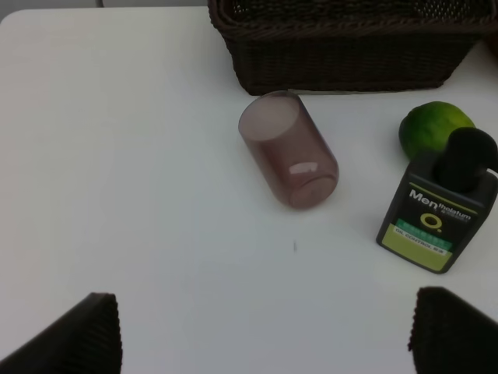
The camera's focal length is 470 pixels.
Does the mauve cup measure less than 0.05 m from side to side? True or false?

false

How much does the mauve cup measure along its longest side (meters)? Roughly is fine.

0.11 m end to end.

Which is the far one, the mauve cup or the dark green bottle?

The mauve cup.

